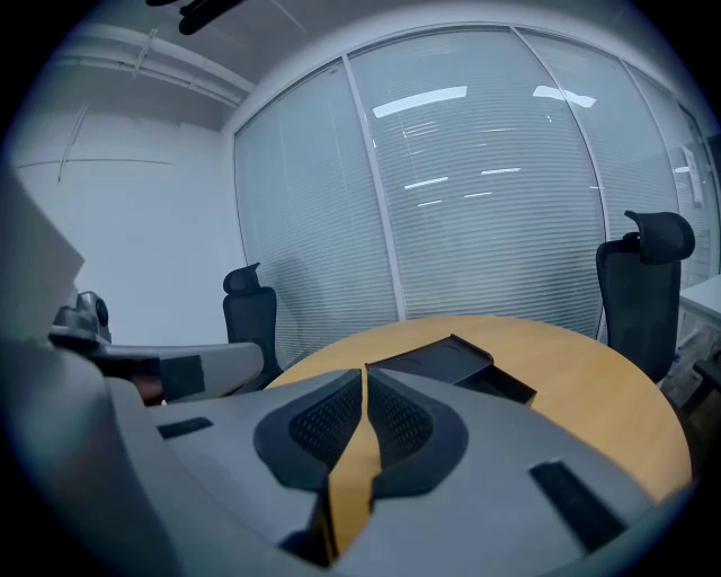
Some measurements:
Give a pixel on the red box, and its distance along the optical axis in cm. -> No red box in view.
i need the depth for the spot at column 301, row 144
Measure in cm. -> 77.1
